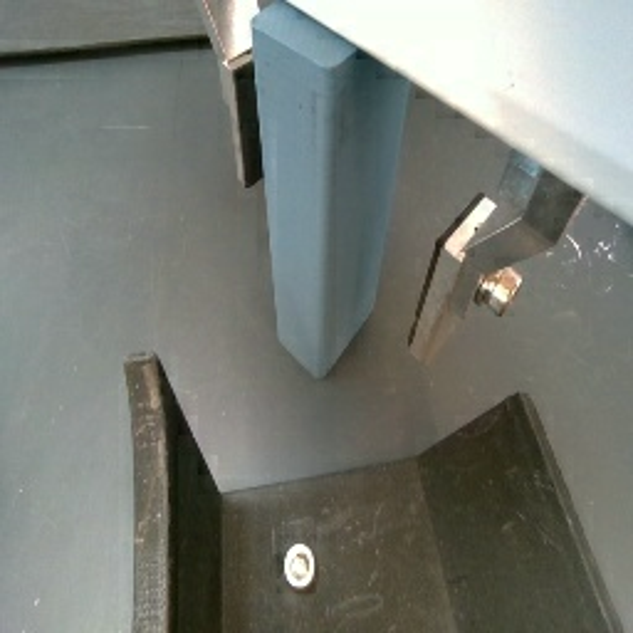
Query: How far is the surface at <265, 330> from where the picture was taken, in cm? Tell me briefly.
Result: 17.3cm from the camera.
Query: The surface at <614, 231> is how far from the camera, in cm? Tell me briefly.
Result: 20.0cm, roughly.
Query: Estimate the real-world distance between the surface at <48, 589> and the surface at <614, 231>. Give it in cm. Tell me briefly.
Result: About 27.6cm.
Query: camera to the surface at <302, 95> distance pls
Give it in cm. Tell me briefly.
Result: Somewhere near 8.9cm.
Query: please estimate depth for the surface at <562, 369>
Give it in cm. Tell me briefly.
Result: 16.3cm or so.
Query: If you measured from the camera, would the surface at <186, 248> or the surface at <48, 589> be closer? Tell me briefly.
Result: Going with the surface at <48, 589>.
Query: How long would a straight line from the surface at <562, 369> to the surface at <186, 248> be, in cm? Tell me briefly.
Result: My estimate is 17.8cm.
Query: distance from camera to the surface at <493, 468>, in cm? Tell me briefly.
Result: The surface at <493, 468> sits about 11.7cm away.
